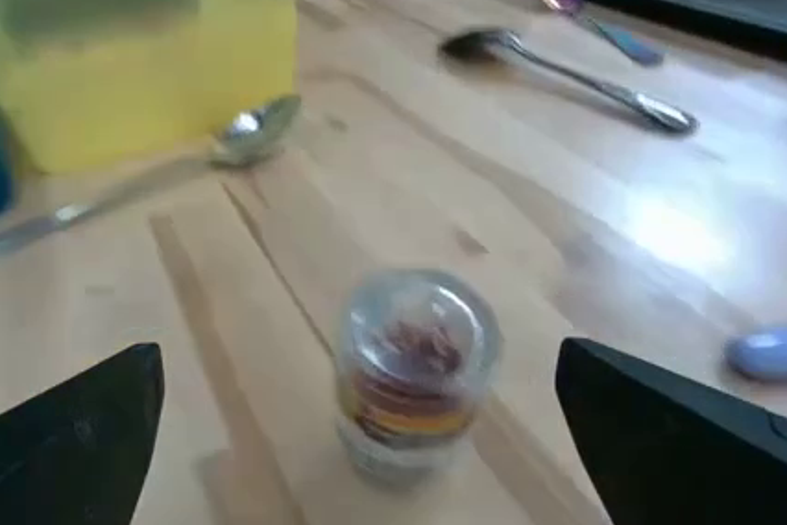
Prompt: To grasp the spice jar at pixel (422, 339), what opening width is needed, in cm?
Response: 3.8 cm

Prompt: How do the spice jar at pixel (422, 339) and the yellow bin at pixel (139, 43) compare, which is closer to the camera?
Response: the spice jar

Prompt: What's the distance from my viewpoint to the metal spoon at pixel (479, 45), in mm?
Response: 453 mm

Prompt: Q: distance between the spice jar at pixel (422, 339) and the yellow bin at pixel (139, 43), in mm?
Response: 263 mm

